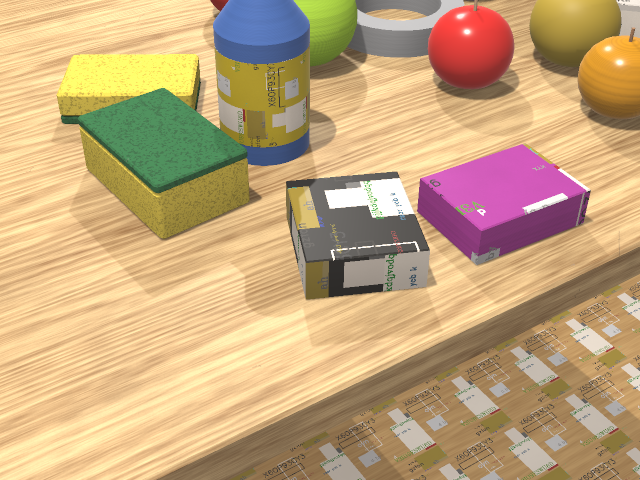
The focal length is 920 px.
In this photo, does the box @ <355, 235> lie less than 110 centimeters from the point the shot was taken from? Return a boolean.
true
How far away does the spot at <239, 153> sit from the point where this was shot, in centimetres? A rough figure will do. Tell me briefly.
57 centimeters from the camera.
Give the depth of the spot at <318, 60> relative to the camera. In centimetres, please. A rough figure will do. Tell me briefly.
Around 72 centimeters.
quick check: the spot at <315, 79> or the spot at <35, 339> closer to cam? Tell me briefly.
Going with the spot at <35, 339>.
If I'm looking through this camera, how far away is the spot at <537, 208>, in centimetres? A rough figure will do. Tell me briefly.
I'd say 55 centimeters.
